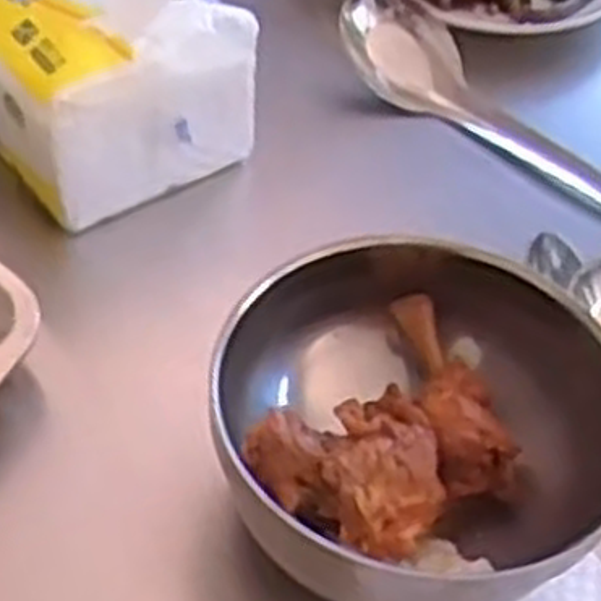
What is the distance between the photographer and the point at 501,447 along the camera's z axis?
36.5cm

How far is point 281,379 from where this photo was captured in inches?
14.16

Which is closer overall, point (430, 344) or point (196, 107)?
point (430, 344)

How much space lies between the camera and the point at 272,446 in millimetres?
348

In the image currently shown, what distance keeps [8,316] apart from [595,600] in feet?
0.684

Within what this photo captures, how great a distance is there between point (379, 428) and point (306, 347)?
0.035m

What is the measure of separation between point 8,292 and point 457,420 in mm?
153

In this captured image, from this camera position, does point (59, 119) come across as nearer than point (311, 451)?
No

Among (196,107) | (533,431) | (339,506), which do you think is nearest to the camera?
(339,506)

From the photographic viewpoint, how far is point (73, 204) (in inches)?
17.23

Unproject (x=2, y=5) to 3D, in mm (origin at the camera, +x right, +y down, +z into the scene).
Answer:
(-106, -104, 425)

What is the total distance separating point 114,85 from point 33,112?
2.9 cm

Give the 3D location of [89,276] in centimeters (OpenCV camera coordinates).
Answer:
(-8.2, -0.9, 46.0)

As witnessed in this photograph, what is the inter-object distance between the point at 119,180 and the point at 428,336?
0.448ft

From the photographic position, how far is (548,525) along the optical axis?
372 mm

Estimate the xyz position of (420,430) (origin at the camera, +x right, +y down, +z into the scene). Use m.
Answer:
(0.036, 0.039, 0.358)

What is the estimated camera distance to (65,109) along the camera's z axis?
0.408 meters

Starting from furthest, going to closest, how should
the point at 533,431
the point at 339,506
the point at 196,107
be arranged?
the point at 196,107, the point at 533,431, the point at 339,506

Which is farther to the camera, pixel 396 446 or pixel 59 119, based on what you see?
pixel 59 119

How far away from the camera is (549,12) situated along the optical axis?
21.82 inches

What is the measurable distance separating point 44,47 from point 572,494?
23.1cm

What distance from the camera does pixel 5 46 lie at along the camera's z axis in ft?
1.379

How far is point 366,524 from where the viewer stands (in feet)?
1.118
